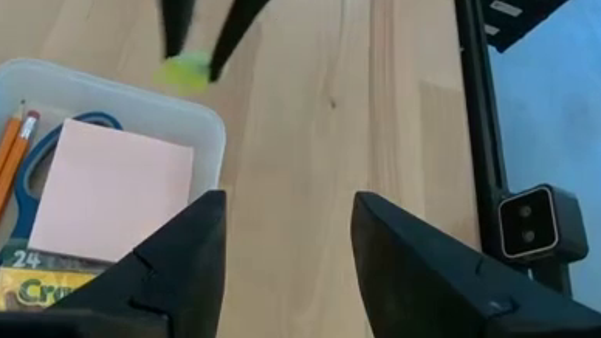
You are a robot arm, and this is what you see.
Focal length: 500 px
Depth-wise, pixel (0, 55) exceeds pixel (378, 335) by 19 centimeters.
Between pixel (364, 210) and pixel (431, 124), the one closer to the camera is pixel (364, 210).
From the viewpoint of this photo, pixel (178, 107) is 31 centimeters away.
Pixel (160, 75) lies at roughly 33 centimeters from the camera.
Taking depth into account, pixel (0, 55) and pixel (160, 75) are 10 centimeters apart.
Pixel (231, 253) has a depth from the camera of 30 centimeters.
